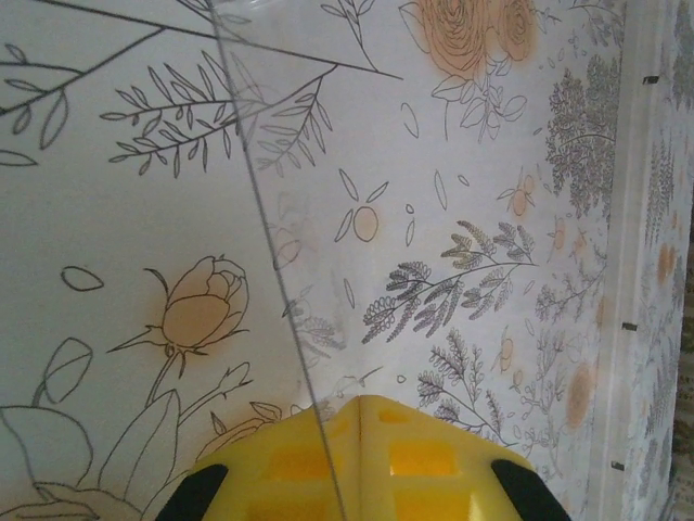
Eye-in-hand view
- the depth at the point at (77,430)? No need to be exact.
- Around 68 mm.
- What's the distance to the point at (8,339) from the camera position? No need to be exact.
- Around 61 mm.
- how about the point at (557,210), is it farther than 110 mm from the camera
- Yes.
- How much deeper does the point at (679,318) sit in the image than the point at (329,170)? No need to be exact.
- Around 366 mm.
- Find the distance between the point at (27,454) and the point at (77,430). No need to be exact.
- Around 7 mm.
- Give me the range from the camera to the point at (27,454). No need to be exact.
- Around 64 mm.
